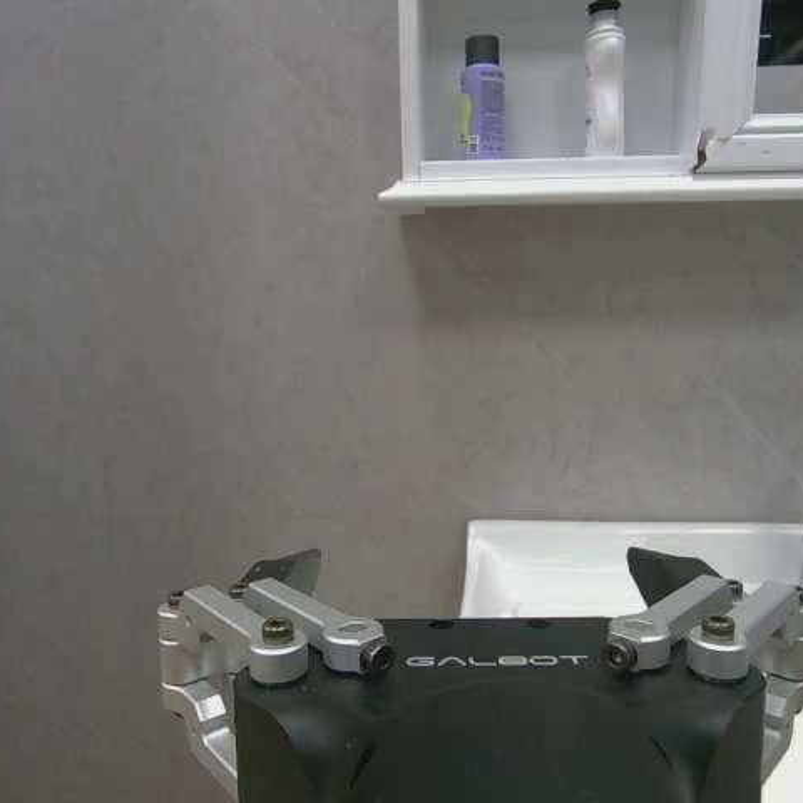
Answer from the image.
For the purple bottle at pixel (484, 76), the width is 4.2 centimeters.
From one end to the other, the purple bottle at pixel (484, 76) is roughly 11.7 centimeters.
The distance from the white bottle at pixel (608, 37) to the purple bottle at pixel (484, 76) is 12.3 centimeters.
